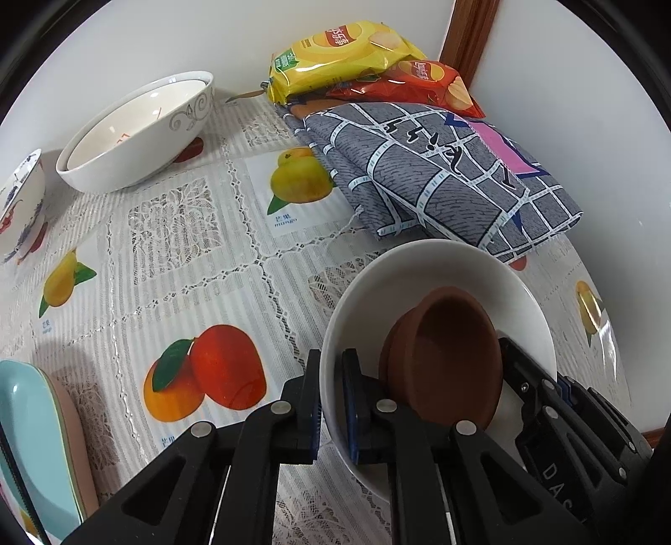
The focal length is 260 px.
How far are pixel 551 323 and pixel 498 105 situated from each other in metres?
0.420

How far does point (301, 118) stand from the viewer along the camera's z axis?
23.2 centimetres

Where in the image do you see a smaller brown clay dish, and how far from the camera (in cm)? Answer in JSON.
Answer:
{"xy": [453, 356], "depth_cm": 11.5}

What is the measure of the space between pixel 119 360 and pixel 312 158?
0.726 ft

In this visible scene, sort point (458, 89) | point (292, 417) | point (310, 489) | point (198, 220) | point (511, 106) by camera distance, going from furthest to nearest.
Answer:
point (511, 106) → point (458, 89) → point (198, 220) → point (310, 489) → point (292, 417)

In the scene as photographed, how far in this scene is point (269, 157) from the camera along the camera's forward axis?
20.4 centimetres

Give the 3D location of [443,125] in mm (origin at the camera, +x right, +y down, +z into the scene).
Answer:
(109, -162, 195)

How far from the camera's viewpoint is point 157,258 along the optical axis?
0.526 ft

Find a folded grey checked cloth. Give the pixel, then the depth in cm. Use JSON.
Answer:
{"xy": [440, 176], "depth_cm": 12.8}

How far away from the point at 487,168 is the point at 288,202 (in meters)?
0.195

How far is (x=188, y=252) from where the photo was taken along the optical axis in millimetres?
165

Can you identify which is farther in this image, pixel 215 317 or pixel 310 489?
pixel 215 317

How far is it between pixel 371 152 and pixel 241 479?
0.577 ft

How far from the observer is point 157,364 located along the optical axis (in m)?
0.131

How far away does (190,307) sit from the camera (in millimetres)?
149

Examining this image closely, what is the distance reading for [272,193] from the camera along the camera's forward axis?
0.193 m

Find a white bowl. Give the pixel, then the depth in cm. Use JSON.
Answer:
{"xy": [420, 273], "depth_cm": 12.1}

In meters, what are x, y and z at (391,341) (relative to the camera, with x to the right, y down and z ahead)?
(0.023, 0.019, 0.096)

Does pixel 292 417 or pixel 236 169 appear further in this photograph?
pixel 236 169

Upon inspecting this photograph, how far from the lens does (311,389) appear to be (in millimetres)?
85

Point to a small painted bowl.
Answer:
[21,201]
